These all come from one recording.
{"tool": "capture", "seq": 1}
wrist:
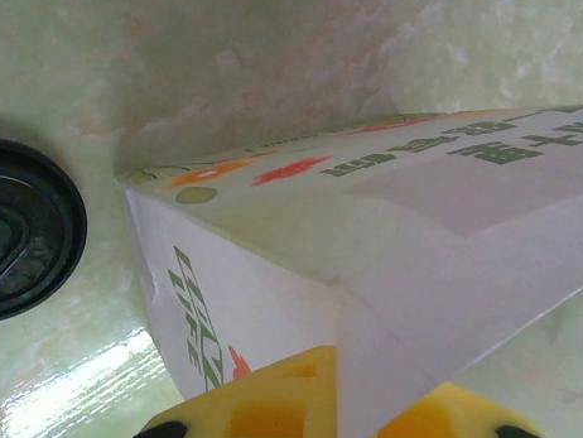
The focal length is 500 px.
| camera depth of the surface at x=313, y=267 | 98 mm |
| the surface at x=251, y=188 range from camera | 169 mm |
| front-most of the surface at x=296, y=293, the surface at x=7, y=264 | The surface at x=296, y=293 |
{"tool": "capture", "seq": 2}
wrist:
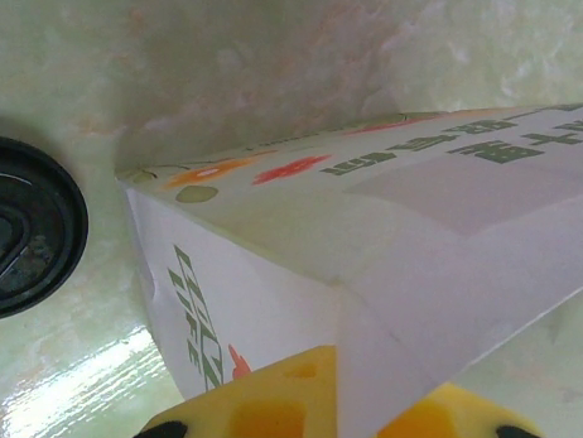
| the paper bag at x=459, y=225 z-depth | 100 mm |
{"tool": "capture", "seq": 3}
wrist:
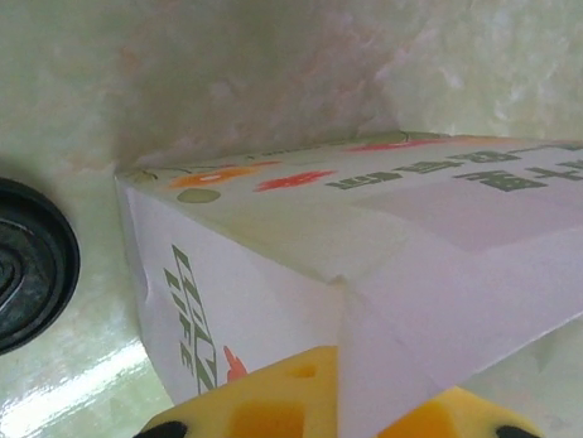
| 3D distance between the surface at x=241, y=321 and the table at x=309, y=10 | 253 mm |
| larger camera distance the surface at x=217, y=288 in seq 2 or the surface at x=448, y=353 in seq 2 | The surface at x=217, y=288 in seq 2 |
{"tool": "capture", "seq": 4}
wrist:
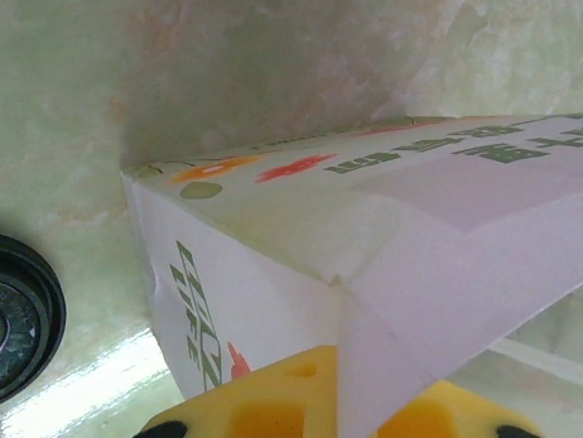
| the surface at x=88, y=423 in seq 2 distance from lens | 307 mm |
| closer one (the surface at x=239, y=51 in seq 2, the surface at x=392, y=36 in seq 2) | The surface at x=239, y=51 in seq 2 |
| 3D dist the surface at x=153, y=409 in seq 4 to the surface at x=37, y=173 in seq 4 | 160 mm |
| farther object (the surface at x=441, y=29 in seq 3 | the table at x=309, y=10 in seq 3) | The surface at x=441, y=29 in seq 3 |
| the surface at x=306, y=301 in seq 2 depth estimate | 97 mm |
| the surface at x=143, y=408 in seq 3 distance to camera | 323 mm |
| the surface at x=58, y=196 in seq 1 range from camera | 255 mm |
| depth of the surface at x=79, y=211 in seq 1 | 270 mm |
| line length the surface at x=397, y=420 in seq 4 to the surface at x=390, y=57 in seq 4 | 323 mm |
